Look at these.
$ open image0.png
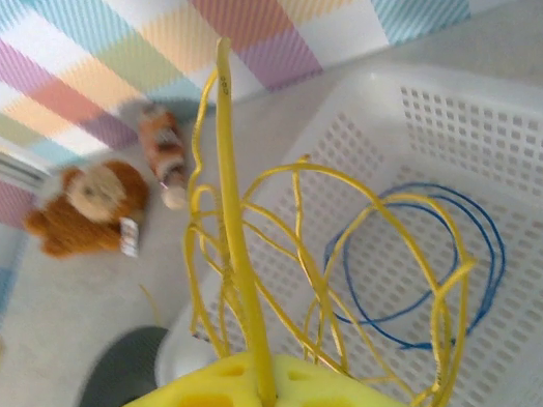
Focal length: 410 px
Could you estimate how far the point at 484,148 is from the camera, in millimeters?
334 mm

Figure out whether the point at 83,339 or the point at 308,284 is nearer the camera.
The point at 308,284

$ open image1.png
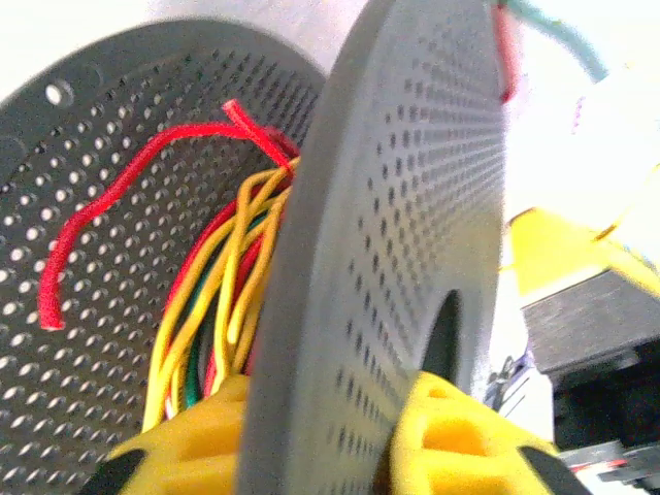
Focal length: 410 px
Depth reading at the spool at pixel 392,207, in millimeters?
63 mm

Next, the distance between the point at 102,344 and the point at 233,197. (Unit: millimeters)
61 mm

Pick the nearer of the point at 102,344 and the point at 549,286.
The point at 102,344

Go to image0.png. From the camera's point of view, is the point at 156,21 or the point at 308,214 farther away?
The point at 156,21

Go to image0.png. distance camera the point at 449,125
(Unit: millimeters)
345 mm

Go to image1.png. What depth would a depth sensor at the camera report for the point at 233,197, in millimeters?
141 mm

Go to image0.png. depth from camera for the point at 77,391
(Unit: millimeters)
558 mm

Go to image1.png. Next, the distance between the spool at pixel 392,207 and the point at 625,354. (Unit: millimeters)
151 mm

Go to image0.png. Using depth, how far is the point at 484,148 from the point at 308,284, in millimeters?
204 mm

